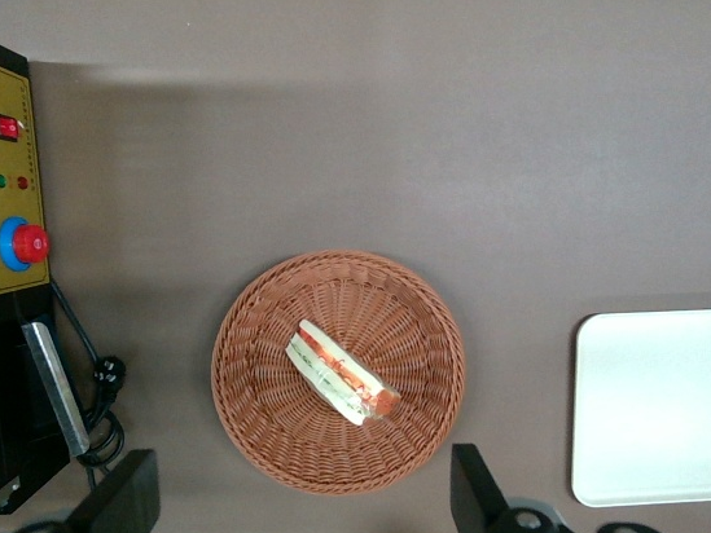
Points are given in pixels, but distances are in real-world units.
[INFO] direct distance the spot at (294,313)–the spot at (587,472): 440 mm
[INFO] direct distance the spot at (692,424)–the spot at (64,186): 849 mm
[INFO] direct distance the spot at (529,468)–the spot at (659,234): 346 mm
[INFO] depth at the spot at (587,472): 645 mm
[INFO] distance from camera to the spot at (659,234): 616 mm
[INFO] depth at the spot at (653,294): 624 mm
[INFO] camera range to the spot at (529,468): 648 mm
